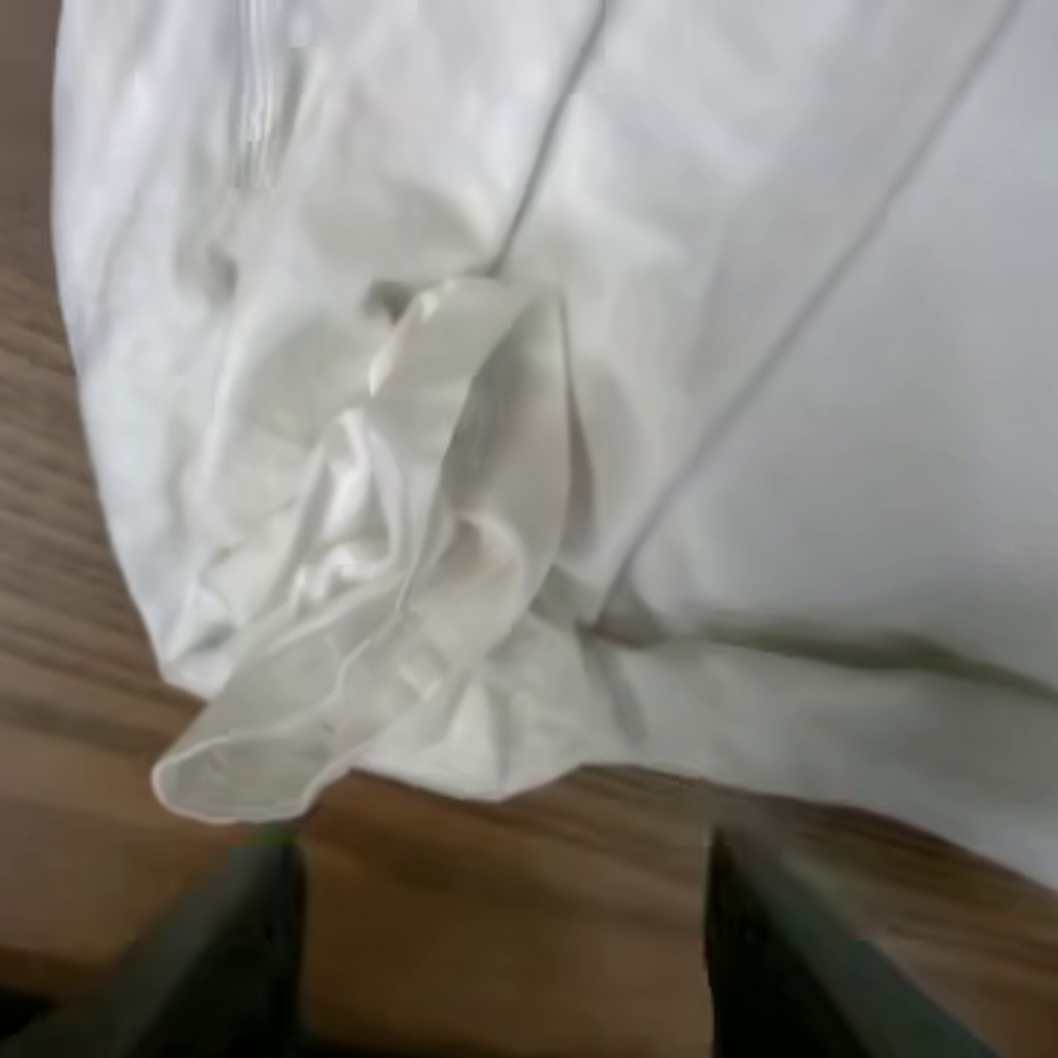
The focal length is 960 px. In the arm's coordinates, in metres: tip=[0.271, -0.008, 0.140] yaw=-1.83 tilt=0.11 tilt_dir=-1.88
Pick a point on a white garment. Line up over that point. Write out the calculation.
White garment: pixel (462, 233)
Where the gripper would land: (446, 412)
Gap right in the picture ≈ 0.005 m
Gap up in the picture ≈ 0.036 m
Picture right, in the arm's axes = (cos(yaw), sin(yaw)) = (cos(-1.83), sin(-1.83)) = (-0.256, -0.967)
Picture up, in the arm's axes = (-sin(yaw), cos(yaw)) = (0.967, -0.256)
Move = gap right × picture right + gap up × picture up = 0.005 × (-0.256, -0.967) + 0.036 × (0.967, -0.256) = (0.034, -0.014) m
Target = tip + move = (0.271, -0.008) + (0.034, -0.014) = (0.305, -0.022) m
Distance to move = √(0.034² + (-0.014)²) = 0.037 m
Lined up before the move (within 0.02 m)? 0.037 ≥ 0.02, so no
